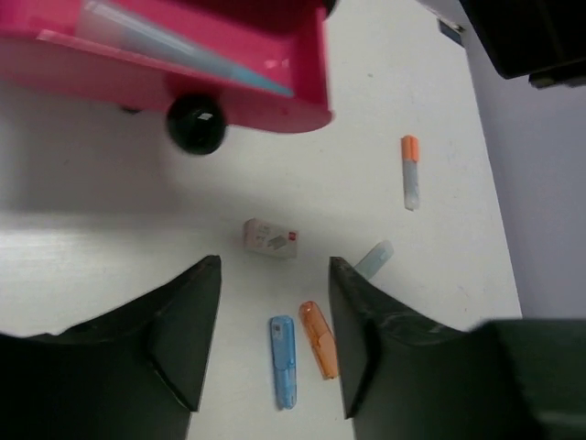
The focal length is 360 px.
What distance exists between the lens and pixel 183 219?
0.317 metres

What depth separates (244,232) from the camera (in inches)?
13.93

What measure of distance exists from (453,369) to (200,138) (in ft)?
0.511

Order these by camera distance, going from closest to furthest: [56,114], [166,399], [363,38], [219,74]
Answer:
[166,399] → [219,74] → [56,114] → [363,38]

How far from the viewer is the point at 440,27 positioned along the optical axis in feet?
2.483

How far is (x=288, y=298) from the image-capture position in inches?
14.64

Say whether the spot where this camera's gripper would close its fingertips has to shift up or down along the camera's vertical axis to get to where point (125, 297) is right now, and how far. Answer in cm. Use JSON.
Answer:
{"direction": "down", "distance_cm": 4.0}

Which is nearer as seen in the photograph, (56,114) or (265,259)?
(56,114)

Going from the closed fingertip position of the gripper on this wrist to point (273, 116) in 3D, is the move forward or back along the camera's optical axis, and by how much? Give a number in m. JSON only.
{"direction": "forward", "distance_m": 0.062}

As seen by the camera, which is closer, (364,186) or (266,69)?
(266,69)

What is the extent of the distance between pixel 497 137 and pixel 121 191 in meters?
0.818

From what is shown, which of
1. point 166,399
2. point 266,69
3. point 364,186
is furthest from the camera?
point 364,186

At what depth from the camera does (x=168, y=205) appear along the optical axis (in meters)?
0.311

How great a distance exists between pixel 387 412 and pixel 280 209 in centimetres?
32.6

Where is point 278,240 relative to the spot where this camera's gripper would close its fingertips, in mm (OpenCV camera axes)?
(-2, 0, 209)

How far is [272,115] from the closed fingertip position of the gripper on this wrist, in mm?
99

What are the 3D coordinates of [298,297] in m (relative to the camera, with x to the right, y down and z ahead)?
(0.013, 0.078, 0.380)

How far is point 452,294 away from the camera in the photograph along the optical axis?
22.53 inches

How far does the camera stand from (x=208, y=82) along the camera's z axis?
16.8 centimetres

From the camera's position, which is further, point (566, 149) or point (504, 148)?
point (504, 148)

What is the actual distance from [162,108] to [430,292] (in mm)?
475

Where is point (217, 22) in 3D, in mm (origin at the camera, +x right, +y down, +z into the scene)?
(-42, -123, 218)

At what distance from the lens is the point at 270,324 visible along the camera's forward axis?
352mm

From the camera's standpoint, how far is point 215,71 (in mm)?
189

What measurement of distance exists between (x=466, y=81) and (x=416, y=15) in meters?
0.195

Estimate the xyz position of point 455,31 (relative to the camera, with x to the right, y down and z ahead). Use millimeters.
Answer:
(386, -437, 811)

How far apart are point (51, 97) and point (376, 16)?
527mm
